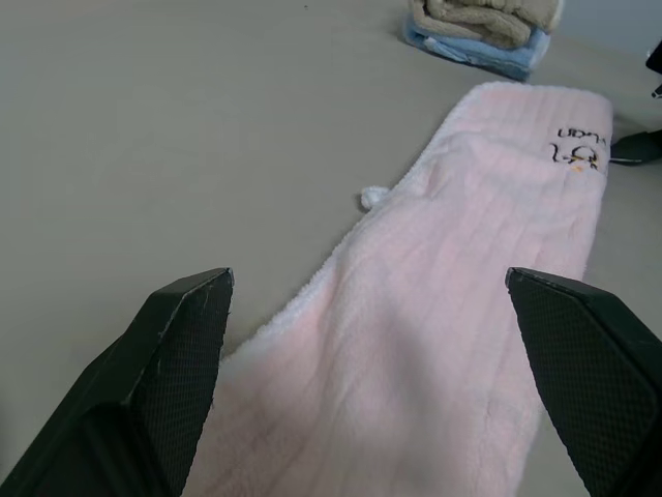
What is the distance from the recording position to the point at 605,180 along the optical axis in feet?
0.971

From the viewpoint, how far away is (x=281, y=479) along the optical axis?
0.130 metres

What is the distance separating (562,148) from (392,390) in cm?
26.3

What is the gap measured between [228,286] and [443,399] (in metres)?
0.098

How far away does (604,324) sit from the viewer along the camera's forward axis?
2.73 inches

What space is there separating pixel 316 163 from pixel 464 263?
119mm

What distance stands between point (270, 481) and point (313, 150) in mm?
209

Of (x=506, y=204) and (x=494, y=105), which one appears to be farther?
(x=494, y=105)

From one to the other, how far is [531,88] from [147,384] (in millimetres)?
435

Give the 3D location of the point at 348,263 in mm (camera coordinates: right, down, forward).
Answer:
(8, 7, 204)

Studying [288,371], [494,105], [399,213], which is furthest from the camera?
[494,105]

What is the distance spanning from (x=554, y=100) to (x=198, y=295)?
0.402 m

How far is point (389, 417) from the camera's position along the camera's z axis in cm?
14.8

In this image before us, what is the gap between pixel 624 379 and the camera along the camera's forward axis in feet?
0.207

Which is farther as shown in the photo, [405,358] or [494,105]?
[494,105]

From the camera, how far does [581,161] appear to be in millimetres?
308

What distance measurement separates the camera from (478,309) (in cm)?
19.1

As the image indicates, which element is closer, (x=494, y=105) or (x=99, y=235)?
(x=99, y=235)

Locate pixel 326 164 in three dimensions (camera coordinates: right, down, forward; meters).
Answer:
(-0.003, -0.057, 0.273)

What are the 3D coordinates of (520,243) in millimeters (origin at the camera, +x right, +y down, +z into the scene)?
(107, -4, 230)

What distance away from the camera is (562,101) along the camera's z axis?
1.230ft

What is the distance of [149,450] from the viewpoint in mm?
61

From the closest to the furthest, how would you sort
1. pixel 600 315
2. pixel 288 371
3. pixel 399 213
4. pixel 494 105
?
1. pixel 600 315
2. pixel 288 371
3. pixel 399 213
4. pixel 494 105
